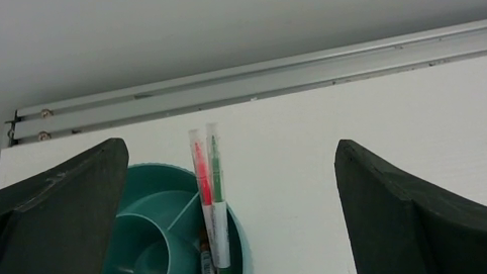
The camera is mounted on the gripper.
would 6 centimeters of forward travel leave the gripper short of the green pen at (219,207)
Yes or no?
no
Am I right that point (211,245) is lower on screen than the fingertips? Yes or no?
Yes.
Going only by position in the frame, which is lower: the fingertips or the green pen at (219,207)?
The green pen at (219,207) is lower in the frame.
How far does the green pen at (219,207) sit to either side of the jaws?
With respect to the gripper tips, the lateral displacement of the green pen at (219,207) is 1 centimeter to the left.
